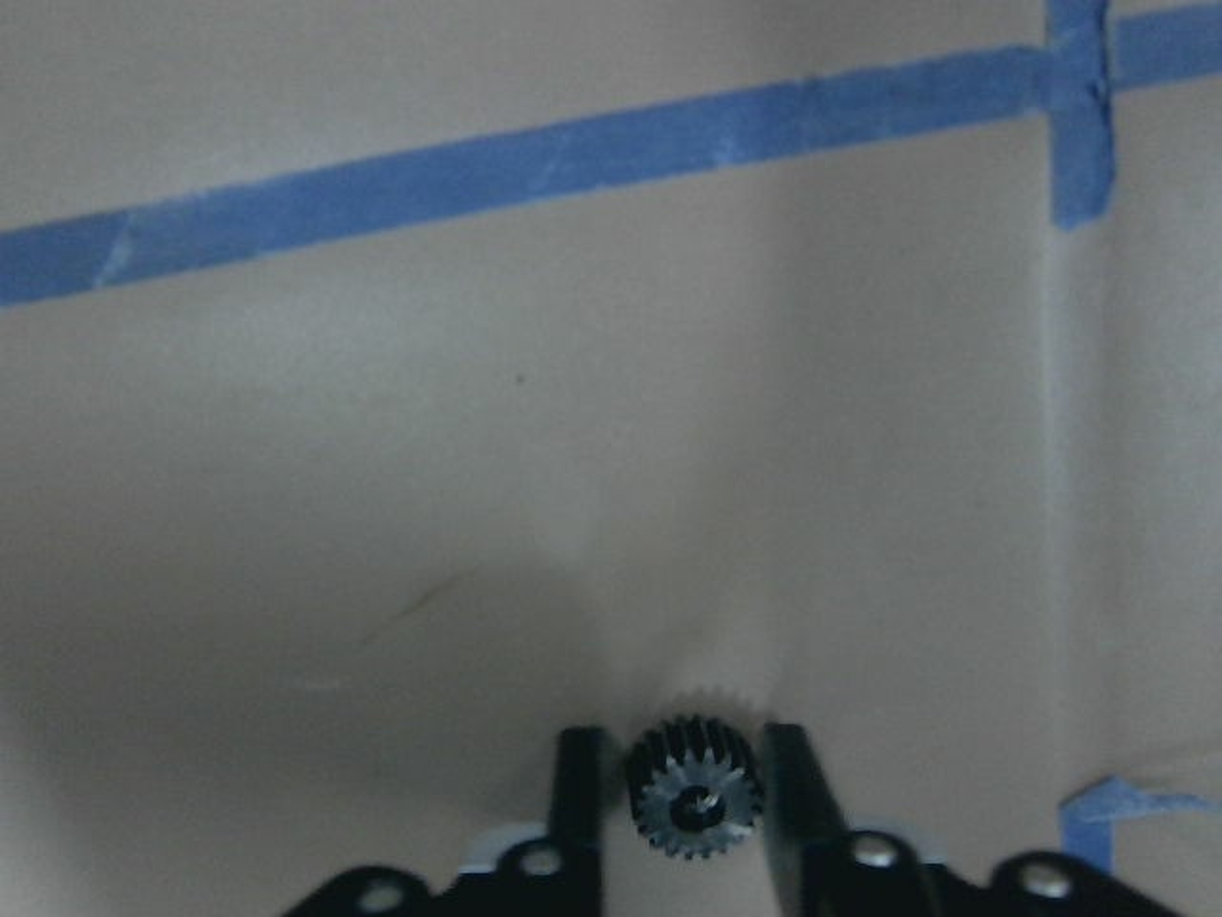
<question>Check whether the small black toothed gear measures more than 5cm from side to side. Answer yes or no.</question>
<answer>No</answer>
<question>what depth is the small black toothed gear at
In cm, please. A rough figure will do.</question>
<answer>15cm</answer>
